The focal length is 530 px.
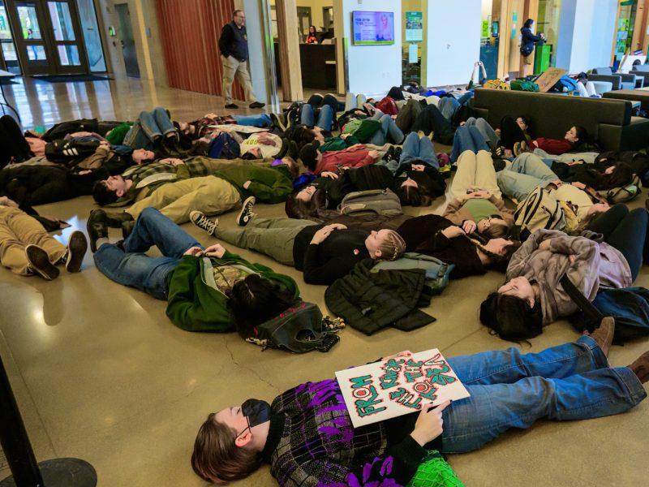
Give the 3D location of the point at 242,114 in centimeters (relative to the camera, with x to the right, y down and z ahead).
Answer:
(-162, -260, 1090)

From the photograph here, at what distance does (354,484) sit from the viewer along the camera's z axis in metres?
1.86

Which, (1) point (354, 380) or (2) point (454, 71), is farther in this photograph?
(2) point (454, 71)

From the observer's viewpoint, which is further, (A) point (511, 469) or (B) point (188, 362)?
(B) point (188, 362)

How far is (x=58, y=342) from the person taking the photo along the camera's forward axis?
10.4 ft

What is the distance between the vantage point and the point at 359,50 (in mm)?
12510

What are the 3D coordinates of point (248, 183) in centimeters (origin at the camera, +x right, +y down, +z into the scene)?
(-75, -61, 548)

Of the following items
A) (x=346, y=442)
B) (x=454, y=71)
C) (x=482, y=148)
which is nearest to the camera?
(x=346, y=442)

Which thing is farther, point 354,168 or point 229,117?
point 229,117

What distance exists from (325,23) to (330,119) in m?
12.6

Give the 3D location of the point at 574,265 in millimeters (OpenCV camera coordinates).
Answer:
(1391, 125, 2830)

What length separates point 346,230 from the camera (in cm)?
380

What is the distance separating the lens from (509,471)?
6.56 feet

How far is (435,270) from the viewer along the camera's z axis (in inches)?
131

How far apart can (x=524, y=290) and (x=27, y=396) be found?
251 centimetres

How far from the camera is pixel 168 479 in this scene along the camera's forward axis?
2143 mm

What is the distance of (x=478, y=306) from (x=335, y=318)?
88 centimetres

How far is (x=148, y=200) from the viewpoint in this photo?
5077mm

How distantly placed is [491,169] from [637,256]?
223 cm

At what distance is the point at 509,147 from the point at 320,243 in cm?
443

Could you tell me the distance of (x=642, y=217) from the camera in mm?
3293

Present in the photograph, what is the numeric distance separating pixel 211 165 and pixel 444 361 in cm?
450

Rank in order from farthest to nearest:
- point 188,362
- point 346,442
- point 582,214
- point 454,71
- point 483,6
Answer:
point 483,6, point 454,71, point 582,214, point 188,362, point 346,442
